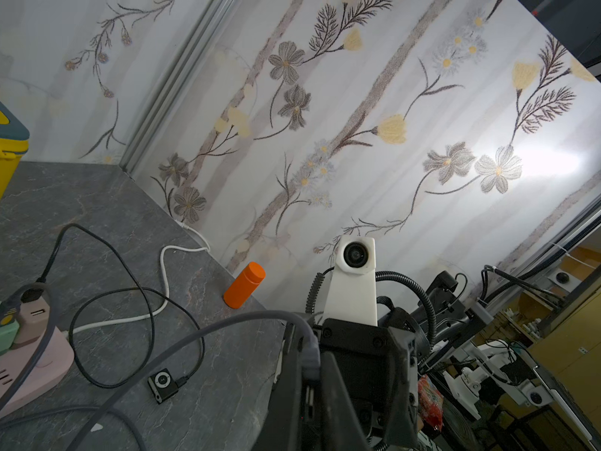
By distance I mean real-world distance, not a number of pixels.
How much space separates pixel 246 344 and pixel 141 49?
0.72m

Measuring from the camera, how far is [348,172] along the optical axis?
71.4 cm

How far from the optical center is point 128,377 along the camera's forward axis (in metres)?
0.38

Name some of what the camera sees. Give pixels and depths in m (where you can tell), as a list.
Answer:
- pink power strip (19, 374): 0.278 m
- black cable (141, 288)

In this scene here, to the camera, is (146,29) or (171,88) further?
(171,88)

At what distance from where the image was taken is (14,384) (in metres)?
0.27

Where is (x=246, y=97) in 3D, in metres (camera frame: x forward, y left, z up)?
(0.727, 0.153, 0.344)

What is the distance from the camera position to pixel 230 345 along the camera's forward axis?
55.9 cm

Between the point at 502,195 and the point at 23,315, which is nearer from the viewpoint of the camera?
the point at 23,315

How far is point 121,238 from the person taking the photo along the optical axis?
568mm

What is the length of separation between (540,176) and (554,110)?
5.73 inches

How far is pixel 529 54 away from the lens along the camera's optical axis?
1.879 feet

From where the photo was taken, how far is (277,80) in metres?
0.70

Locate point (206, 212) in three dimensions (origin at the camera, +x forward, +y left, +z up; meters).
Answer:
(0.816, 0.301, 0.039)

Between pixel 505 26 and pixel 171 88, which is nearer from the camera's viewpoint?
pixel 505 26

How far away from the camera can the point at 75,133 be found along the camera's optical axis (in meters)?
0.63

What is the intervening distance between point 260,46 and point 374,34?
0.30 meters

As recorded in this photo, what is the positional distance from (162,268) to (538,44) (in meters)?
0.99
